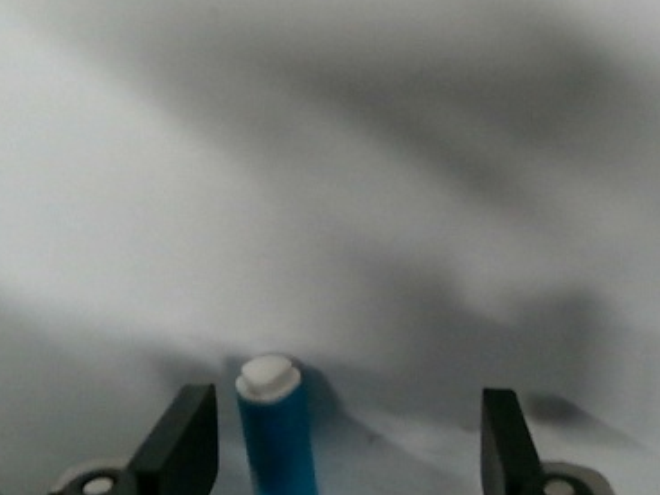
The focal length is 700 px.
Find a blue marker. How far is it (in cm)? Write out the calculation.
Position in the image: (285, 492)
Edges: (252, 482), (315, 474)
Size in pixels = sqrt((315 - 252)^2 + (482 - 474)^2) = 64 px
Physical size: about 1.5 cm
Distance = focal length * physical size / size in pixels = 700 * 1.5 / 64 = 16.4 cm
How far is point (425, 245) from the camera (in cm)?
15.9
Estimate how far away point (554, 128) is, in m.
0.149
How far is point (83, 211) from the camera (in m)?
0.165
